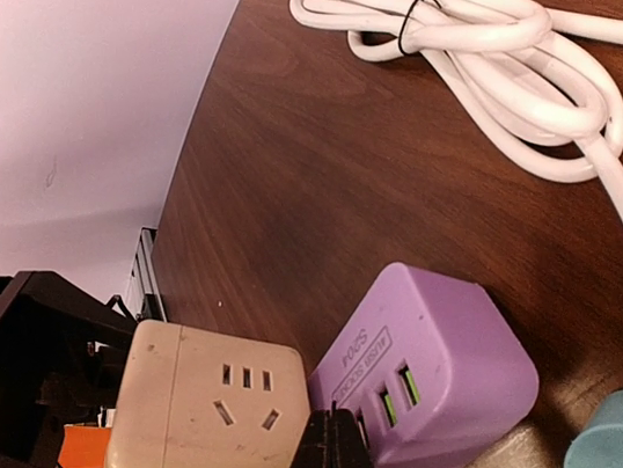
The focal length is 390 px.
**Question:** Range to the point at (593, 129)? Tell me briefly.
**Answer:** The point at (593, 129) has a depth from the camera of 0.074 m.

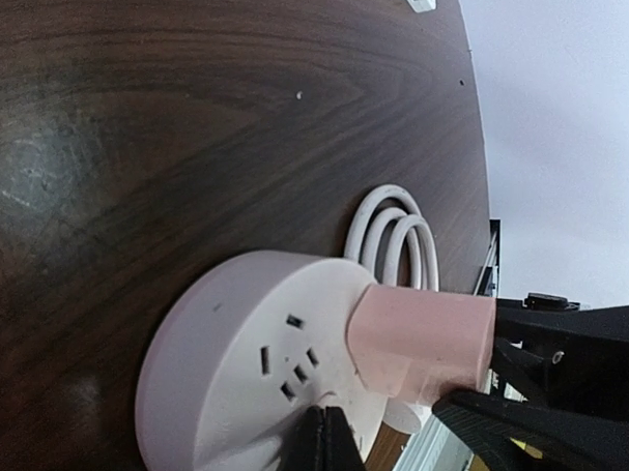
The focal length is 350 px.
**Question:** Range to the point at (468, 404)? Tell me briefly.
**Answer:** The point at (468, 404) has a depth from the camera of 0.085 m.

